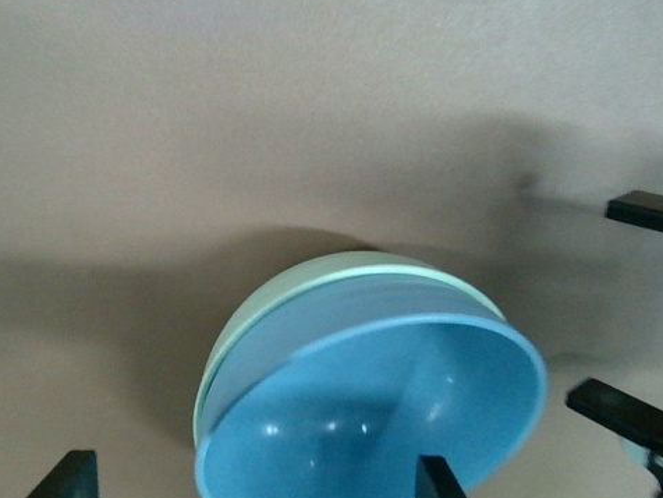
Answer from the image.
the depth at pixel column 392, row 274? around 0.201 m
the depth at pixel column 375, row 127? around 0.225 m
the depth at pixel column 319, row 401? around 0.257 m
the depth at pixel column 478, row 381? around 0.240 m
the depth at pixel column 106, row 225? around 0.213 m
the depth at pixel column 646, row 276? around 0.290 m
